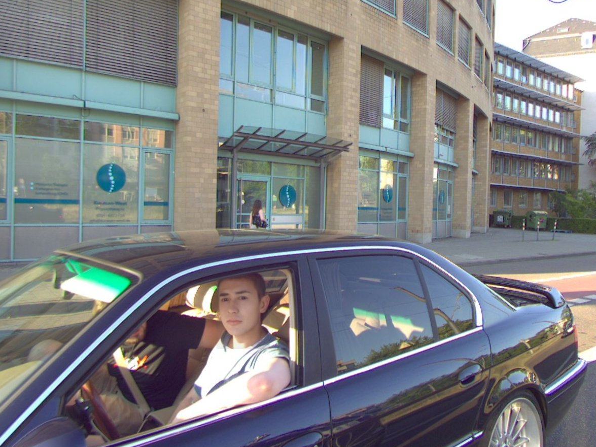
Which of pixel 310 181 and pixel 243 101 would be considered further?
pixel 310 181

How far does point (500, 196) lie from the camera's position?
1880 inches

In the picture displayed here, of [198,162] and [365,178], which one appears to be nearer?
[198,162]

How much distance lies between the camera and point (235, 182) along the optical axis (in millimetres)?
13981

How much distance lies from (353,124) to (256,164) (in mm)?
3493

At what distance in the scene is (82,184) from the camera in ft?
40.5

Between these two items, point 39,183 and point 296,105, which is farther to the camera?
point 296,105

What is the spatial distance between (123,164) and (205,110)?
2.42 meters

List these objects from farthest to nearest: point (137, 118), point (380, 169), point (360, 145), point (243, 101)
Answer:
point (380, 169) → point (360, 145) → point (243, 101) → point (137, 118)

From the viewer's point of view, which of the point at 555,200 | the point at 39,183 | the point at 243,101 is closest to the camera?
the point at 39,183

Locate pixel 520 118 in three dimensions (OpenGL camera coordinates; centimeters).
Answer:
(2183, 983, -4794)

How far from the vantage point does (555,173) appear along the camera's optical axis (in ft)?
177

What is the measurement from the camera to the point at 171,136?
13518 mm

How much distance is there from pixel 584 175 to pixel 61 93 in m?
62.5

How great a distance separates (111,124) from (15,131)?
2956 millimetres

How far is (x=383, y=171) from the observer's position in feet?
63.1

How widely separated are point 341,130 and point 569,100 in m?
47.2

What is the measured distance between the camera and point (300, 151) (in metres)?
16.0

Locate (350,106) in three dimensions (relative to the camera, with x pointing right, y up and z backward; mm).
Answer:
(1770, 3764, -16615)

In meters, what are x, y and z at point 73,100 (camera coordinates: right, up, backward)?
(-5.14, 2.74, -11.84)

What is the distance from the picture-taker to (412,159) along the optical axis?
20.8 meters

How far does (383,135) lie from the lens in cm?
1928

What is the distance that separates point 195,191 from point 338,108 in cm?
596
